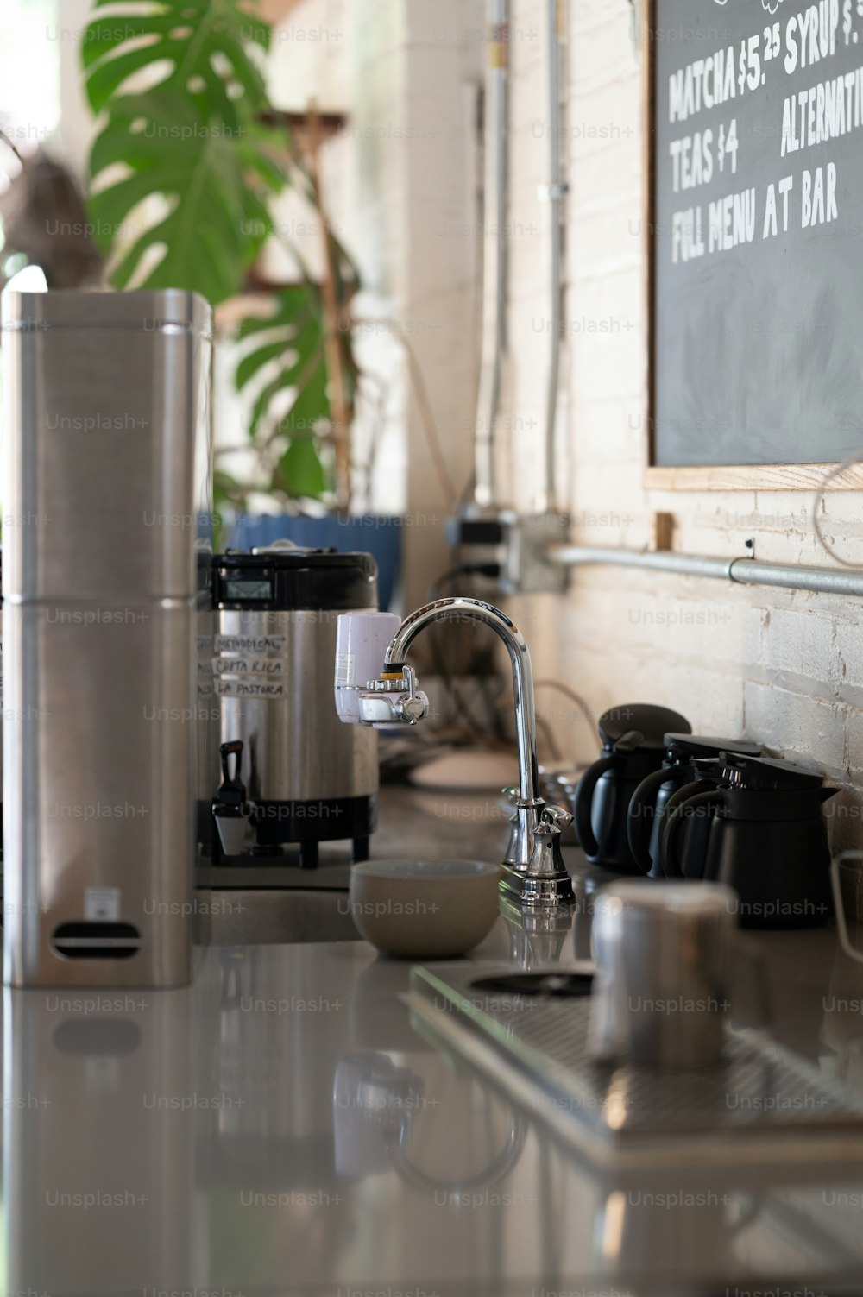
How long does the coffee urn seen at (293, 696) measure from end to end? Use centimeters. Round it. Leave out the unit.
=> 38
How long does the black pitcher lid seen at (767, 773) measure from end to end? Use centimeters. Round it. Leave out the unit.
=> 11
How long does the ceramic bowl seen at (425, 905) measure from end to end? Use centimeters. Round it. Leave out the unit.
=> 15
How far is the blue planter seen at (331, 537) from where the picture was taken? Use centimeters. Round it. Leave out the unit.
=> 407
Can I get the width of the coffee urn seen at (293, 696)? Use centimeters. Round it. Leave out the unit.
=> 22
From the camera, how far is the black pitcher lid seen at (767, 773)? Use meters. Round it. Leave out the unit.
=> 2.57
